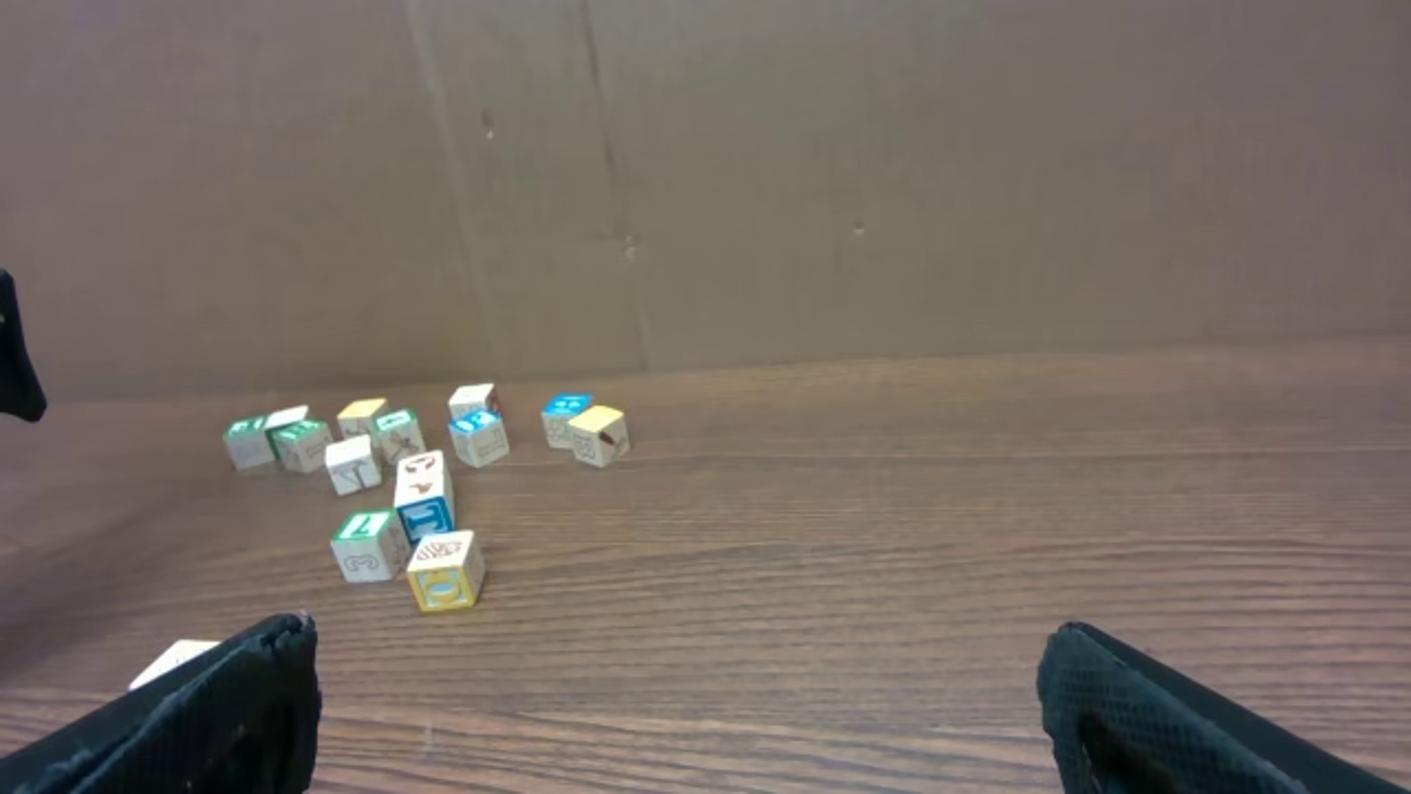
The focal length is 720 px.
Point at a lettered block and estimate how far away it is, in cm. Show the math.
Position in the image: (424, 499)
Endpoints: (394, 504), (451, 488)
Apparent size = √((451 - 394)² + (504 - 488)²) = 59 px
Real size ≈ 3.5 cm
Depth = focal length × real size / apparent size = 720 × 3.5 / 59 = 42.7 cm
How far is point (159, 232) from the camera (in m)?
0.69
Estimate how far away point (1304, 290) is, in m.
0.54
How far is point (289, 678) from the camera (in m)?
0.08
